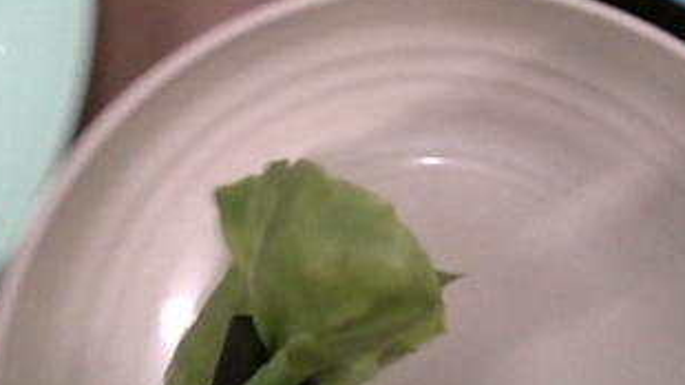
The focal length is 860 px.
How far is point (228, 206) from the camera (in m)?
0.15
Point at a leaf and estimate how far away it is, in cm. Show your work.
Pixel: (325, 273)
Edge pixels: (164, 381), (397, 212)
Size in pixels = sqrt((397 - 164)^2 + (381 - 212)^2) = 288 px
Physical size: about 4.9 cm
Distance from the camera = focal length * physical size / size in pixels = 860 * 4.9 / 288 = 14.6 cm
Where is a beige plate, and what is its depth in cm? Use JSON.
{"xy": [655, 279], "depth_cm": 19.2}
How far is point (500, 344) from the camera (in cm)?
19.3
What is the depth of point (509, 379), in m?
0.19
